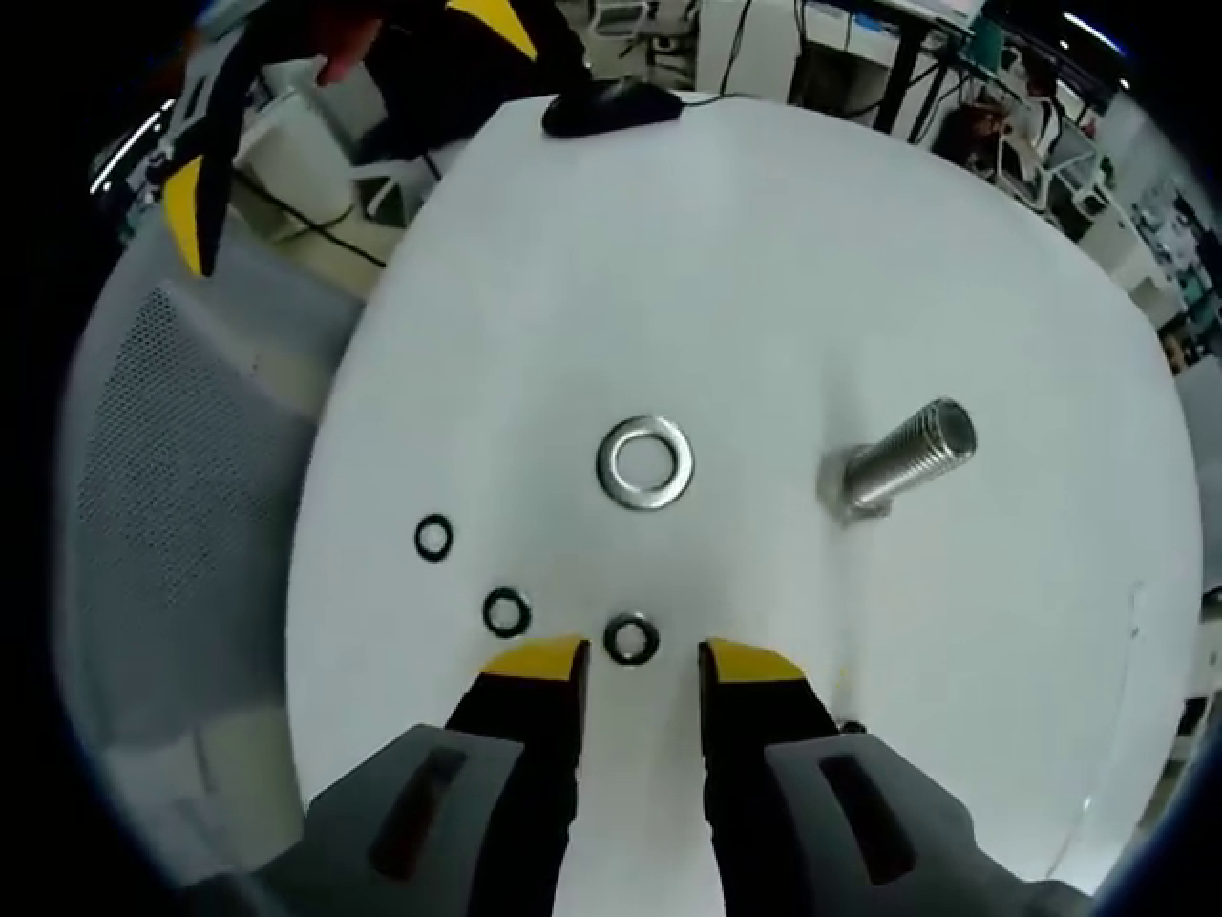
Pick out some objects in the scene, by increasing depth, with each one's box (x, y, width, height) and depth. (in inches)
1. silver metal bolt: [842, 399, 136, 117], 3.1 in
2. silver metal washer: [596, 415, 99, 95], 5.9 in

